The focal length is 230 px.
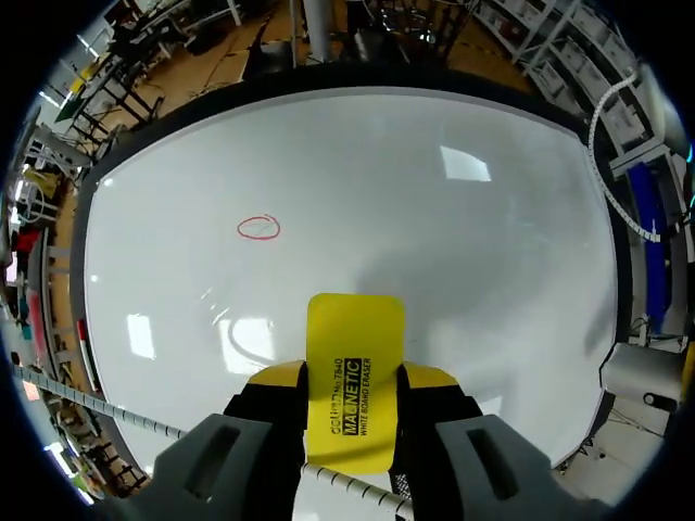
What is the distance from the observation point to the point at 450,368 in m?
0.171

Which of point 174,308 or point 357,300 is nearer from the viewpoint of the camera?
point 357,300

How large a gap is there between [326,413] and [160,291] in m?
0.214

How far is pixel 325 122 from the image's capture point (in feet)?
0.623

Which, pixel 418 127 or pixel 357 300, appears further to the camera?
pixel 418 127

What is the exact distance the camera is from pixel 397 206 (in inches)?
7.18

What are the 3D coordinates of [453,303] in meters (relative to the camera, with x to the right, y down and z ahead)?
(0.083, 0.032, 0.176)

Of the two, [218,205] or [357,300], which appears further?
[218,205]

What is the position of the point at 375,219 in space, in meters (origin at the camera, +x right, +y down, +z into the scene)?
(0.018, -0.037, 0.182)

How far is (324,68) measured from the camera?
7.86 inches

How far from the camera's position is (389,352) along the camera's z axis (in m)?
0.098

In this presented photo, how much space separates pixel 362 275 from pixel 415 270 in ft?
0.140

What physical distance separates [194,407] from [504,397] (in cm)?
32.6

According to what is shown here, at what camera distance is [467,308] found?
0.576ft

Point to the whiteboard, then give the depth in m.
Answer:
(457, 239), 0.180 m

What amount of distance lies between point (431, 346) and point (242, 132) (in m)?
0.274

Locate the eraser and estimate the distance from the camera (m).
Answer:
(355, 325), 0.100 m

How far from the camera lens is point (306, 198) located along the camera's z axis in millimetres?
183

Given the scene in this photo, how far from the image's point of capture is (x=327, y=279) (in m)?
0.178
